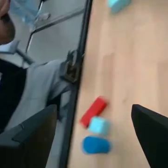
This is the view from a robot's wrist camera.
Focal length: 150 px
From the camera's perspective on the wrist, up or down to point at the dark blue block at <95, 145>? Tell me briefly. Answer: Down, in its own frame.
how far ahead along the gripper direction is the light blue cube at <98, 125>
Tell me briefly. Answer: Approx. 15.6 cm.
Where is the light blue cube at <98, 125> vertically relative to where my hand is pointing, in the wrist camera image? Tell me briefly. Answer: 13.0 cm down in the wrist view.
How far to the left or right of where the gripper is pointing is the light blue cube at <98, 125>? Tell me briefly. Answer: Estimate: 2.4 cm right.
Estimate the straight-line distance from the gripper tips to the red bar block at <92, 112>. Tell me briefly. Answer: Close to 22.7 cm.
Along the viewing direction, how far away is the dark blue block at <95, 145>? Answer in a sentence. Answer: It's roughly 25.8 cm from the lens.
